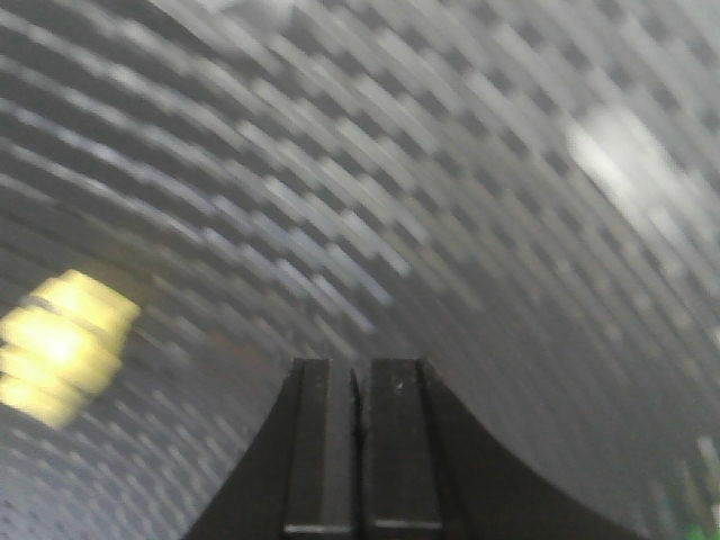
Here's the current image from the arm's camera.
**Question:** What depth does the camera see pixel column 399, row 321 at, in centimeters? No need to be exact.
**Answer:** 24

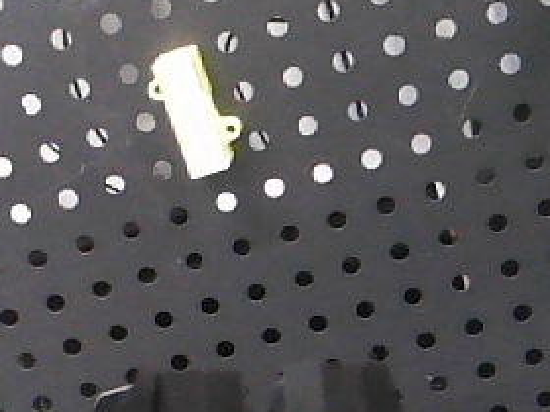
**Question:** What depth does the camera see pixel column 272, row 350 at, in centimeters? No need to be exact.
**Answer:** 31

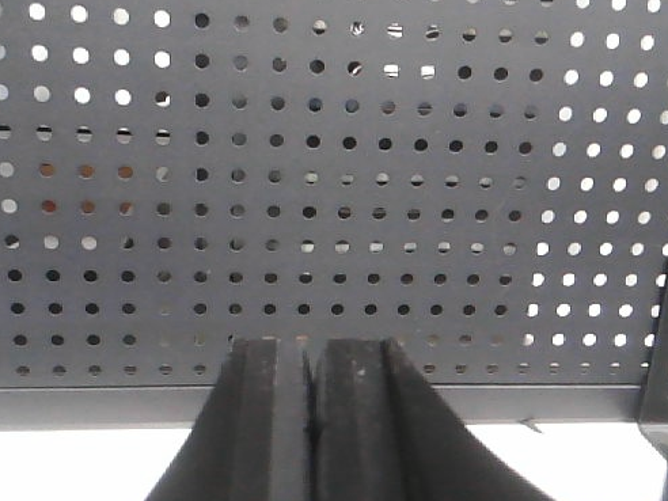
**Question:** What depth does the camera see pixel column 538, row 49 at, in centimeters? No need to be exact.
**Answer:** 28

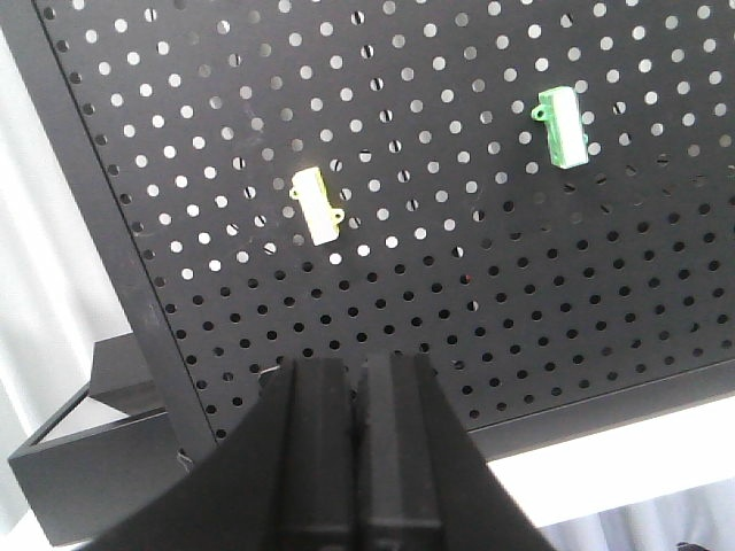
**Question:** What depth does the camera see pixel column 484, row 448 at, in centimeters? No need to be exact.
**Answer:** 32

